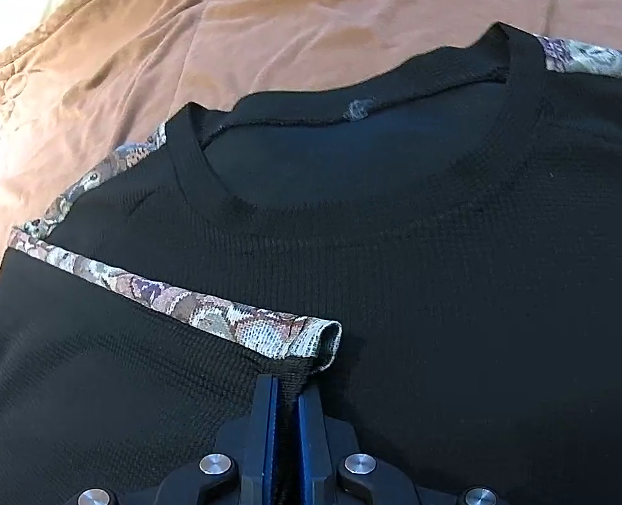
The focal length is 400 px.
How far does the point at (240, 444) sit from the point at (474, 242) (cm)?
About 9.9 cm

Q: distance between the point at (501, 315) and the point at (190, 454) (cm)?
About 11.1 cm

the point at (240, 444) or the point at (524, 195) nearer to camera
The point at (240, 444)

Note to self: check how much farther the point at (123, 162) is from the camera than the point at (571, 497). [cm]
About 14.3 cm

